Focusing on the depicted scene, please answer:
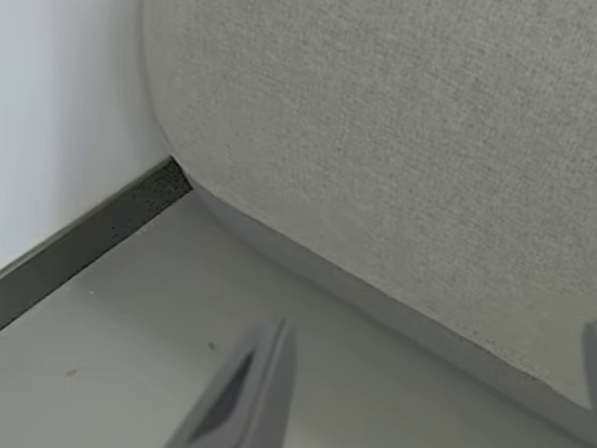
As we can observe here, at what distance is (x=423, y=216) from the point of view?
0.383 meters

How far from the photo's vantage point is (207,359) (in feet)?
1.736

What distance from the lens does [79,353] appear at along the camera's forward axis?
1.737 feet

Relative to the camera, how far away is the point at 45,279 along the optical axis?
0.558 metres

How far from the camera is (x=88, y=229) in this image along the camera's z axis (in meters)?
0.577

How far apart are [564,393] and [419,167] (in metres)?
0.161

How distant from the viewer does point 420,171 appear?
368 millimetres

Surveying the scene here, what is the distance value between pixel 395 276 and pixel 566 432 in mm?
182

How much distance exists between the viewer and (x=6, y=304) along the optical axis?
0.541 metres

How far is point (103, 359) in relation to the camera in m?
0.528

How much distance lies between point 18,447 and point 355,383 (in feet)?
0.694

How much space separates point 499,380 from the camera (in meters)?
0.466

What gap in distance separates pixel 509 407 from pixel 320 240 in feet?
0.603

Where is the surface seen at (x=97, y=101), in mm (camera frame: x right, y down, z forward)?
(-131, -82, 532)

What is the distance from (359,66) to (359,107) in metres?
0.022

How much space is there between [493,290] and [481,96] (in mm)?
113

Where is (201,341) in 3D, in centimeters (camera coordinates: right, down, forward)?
(-6.4, 8.3, 53.8)

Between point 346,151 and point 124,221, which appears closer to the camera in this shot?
point 346,151

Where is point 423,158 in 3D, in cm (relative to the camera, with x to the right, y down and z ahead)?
(6.3, -3.3, 36.1)
